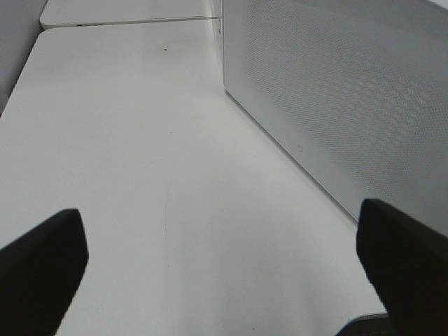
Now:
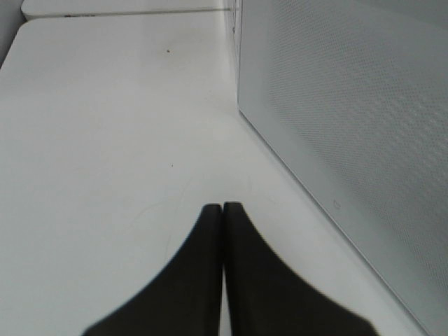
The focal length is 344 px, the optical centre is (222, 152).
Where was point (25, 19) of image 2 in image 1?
[42, 29]
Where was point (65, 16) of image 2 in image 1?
[77, 25]
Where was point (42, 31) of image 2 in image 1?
[58, 37]
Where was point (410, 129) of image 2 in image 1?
[338, 70]
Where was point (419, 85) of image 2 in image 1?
[338, 35]
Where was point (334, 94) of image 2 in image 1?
[290, 57]
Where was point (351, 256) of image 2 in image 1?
[314, 190]
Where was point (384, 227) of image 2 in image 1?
[333, 155]
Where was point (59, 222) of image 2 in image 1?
[81, 175]
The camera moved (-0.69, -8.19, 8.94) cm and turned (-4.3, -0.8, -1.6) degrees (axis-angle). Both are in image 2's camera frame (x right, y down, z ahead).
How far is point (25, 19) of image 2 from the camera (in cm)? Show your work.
Same point in image 1: (42, 29)
Lens distortion: small
Without the rotation = (42, 29) rotated by (4.3, 0.8, 1.6) degrees = (47, -5)
Disparity in y = -5 - 19 = -24 px
Pixels from centre = -5 - 152 = -157 px
Depth = (focal length · move down - pixels from centre · move ahead) / disparity = (344 · (-8.19) - (-157) · 8.94) / (-24) = (-2817.36 - (-1403.58)) / (-24) = -1413.78 / (-24) = 58.9 cm
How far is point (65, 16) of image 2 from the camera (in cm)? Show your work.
Same point in image 1: (77, 25)
Lens distortion: small
Without the rotation = (77, 25) rotated by (4.3, 0.8, 1.6) degrees = (82, -8)
Disparity in y = -8 - 16 = -24 px
Pixels from centre = -8 - 152 = -160 px
Depth = (focal length · move down - pixels from centre · move ahead) / disparity = (344 · (-8.19) - (-160) · 8.94) / (-24) = (-2817.36 - (-1430.4)) / (-24) = -1386.96 / (-24) = 57.8 cm
